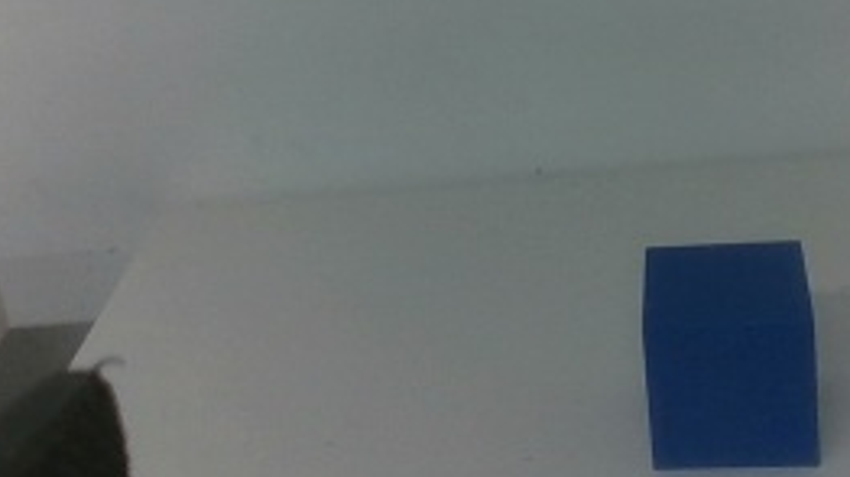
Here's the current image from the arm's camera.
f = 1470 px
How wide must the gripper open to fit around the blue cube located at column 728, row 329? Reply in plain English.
About 4.9 cm.
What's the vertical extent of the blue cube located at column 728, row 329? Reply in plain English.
I'd say 5.2 cm.
